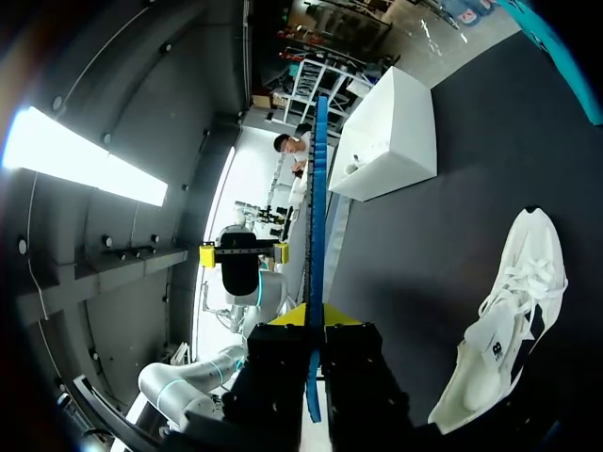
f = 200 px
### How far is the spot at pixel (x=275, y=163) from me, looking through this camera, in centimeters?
460.0 cm

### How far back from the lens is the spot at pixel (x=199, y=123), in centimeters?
356.1 cm

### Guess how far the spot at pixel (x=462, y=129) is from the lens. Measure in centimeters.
29.8 cm

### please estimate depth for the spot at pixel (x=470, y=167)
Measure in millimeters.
279 mm

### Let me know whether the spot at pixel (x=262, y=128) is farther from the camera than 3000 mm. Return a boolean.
true

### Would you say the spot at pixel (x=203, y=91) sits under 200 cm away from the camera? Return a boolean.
false

